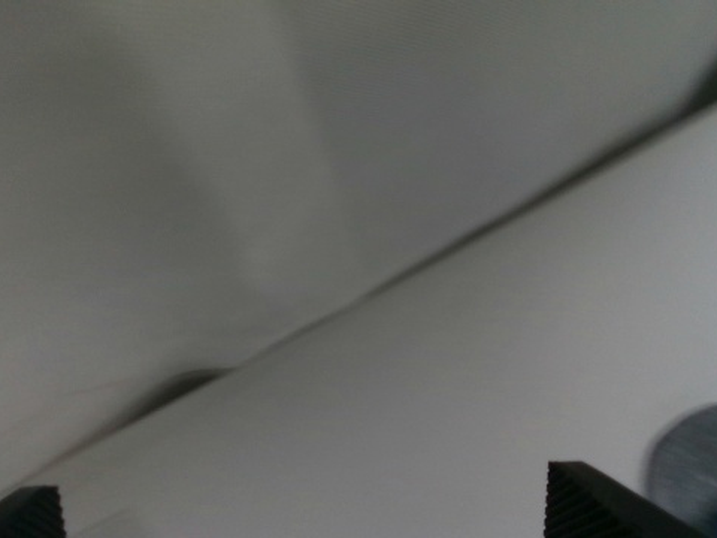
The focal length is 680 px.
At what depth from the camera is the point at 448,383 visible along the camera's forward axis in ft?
1.155

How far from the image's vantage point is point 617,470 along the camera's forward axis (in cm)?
32.1

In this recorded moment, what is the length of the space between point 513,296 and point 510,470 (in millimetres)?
87

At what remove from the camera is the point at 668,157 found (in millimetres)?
361

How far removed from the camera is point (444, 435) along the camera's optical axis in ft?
1.132

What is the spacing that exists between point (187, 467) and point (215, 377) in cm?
5.0

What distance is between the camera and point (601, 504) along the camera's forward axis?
9.4cm

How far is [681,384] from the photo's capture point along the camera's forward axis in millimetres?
325

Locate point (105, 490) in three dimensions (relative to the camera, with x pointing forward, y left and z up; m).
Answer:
(0.364, 0.138, -0.121)

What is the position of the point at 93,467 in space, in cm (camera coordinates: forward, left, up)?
(36.4, 14.4, -10.8)

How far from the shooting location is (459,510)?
33.3 cm

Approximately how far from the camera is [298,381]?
0.368 meters

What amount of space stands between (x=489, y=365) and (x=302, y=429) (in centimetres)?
10.4

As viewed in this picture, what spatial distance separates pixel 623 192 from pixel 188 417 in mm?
262

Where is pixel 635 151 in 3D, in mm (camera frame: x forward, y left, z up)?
(373, -149, 63)

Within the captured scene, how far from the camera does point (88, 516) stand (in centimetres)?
36.4

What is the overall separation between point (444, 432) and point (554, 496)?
244mm

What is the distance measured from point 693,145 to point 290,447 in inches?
10.39
